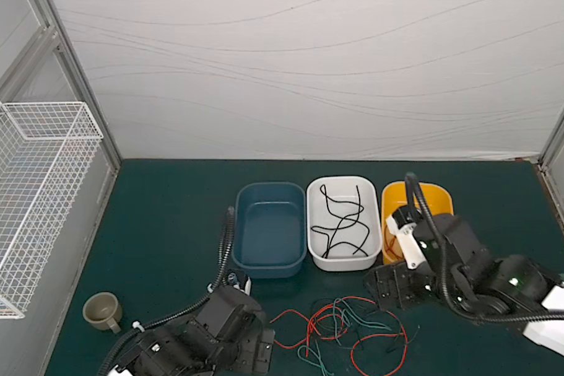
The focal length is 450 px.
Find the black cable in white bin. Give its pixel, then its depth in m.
(353, 220), 1.094 m
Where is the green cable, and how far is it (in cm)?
(312, 357), 88.5 cm
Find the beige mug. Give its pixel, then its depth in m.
(101, 310), 0.930 m
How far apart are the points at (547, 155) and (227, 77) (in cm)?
88.2
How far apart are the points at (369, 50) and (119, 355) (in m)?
0.788
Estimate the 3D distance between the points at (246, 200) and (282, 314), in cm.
29.9
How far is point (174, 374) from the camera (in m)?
0.495
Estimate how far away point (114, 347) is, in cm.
52.3
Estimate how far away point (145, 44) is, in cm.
99.2
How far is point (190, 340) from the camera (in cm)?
56.3
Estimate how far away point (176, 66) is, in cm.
103.5
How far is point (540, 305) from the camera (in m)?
0.496
